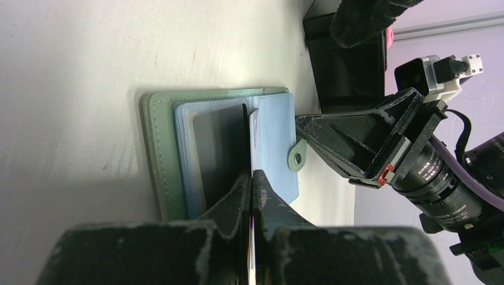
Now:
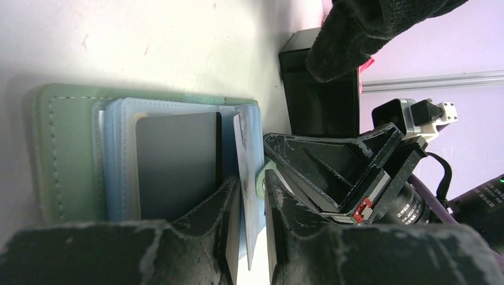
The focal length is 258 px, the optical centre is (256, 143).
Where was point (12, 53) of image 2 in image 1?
[120, 83]
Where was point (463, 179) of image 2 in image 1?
[501, 127]
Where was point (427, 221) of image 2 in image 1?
[446, 174]
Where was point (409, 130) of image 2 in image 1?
[431, 88]
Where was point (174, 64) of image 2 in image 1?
[215, 59]
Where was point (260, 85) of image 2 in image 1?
[286, 58]
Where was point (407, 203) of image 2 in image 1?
[427, 162]
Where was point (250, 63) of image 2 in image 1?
[276, 39]
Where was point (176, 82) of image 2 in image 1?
[218, 74]
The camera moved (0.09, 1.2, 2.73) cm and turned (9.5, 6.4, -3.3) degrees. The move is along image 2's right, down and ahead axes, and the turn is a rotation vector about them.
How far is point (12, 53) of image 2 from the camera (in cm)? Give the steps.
Same point in image 1: (120, 83)
Lens distortion: small
Without the rotation = (120, 83) rotated by (-9.5, -6.4, 3.3) degrees = (88, 116)
Disparity in x = 88 - 12 = 76 px
Pixels from centre = 88 - 256 = -168 px
Depth = (focal length * move right - pixels from centre * move ahead) / disparity = (258 * 0.09 - (-168) * 2.73) / 76 = (23.22 - (-458.64)) / 76 = 481.86 / 76 = 6.3 cm
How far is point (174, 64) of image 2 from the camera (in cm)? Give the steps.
Same point in image 1: (215, 59)
Lens distortion: small
Without the rotation = (215, 59) rotated by (-9.5, -6.4, 3.3) degrees = (191, 100)
Disparity in y = 100 - 64 = 36 px
Pixels from centre = 100 - 143 = -43 px
Depth = (focal length * move down - pixels from centre * move ahead) / disparity = (258 * 1.2 - (-43) * 2.73) / 36 = (309.6 - (-117.39)) / 36 = 426.99 / 36 = 11.9 cm
